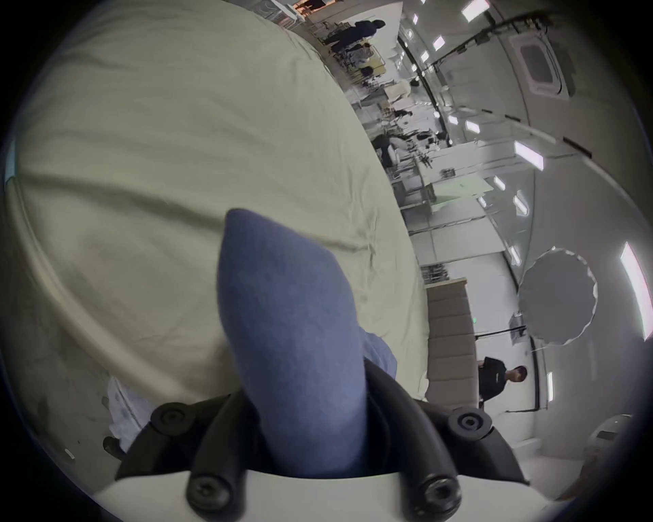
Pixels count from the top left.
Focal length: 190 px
Q1. Does the point at (425, 358) lie beyond 400mm of the camera? (yes/no)
A1. yes

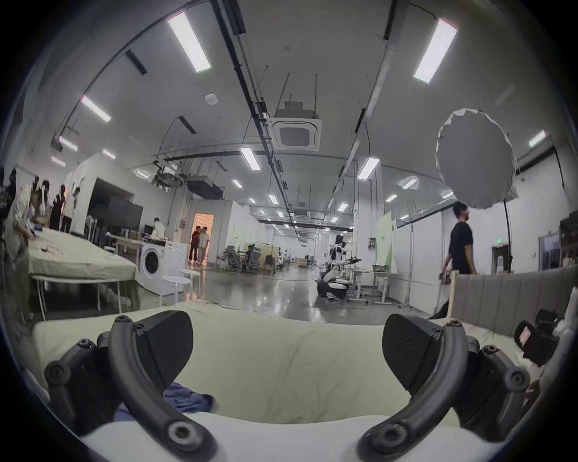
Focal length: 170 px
Q2. Does the point at (272, 349) lie beyond 300mm of the camera? (yes/no)
A2. yes

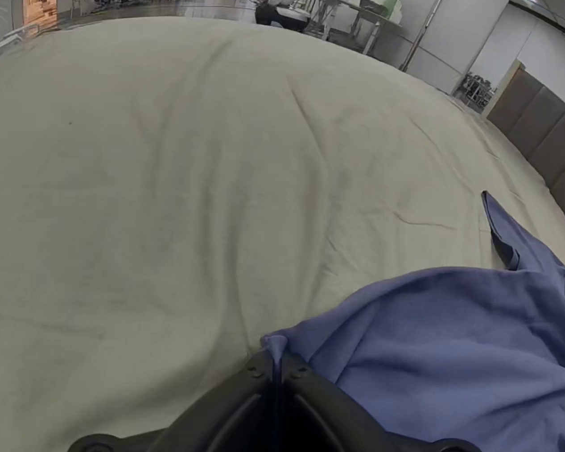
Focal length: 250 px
Q3. Does the point at (207, 237) lie beyond 50mm of the camera? (yes/no)
A3. yes

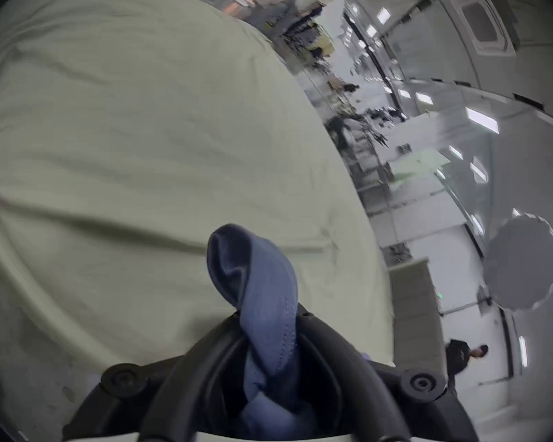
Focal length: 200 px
Q4. Does the point at (232, 336) lie beyond 50mm of the camera? (yes/no)
A4. yes

